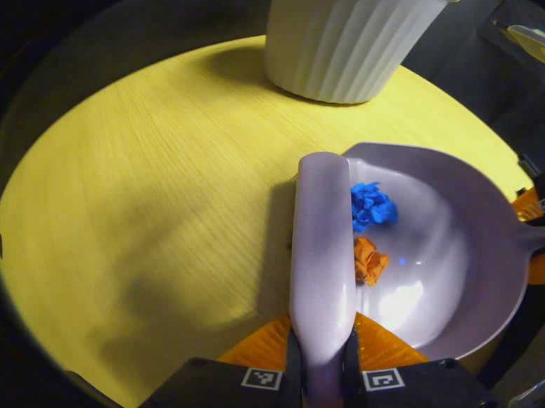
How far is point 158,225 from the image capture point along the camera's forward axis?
0.191 meters

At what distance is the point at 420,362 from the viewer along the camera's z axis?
61mm

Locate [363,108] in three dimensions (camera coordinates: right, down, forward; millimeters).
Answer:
(126, -164, 286)

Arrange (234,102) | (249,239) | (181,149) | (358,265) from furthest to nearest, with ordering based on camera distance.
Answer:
(234,102)
(181,149)
(249,239)
(358,265)

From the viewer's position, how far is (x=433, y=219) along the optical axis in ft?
0.576

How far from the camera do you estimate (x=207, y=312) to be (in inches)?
6.26

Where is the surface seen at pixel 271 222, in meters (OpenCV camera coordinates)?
(-0.001, 0.018, 0.196)

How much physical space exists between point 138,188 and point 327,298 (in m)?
0.211

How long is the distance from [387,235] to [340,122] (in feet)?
0.586

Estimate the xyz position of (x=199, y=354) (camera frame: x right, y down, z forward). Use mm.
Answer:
(-69, 137, 140)

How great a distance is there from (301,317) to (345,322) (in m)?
0.024

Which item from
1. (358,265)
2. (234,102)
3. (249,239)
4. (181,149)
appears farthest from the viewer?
(234,102)

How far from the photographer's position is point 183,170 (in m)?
0.218

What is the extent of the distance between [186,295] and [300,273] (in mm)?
108

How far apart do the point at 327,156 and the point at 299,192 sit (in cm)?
3.9

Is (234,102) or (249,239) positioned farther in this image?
(234,102)

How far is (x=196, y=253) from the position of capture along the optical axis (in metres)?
0.182

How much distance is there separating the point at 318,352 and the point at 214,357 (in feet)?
0.336

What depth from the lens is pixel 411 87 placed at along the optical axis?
1.135ft

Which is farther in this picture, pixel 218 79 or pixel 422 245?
pixel 218 79

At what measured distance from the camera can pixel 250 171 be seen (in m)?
0.222

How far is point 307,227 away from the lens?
133mm

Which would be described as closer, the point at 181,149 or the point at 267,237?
the point at 267,237
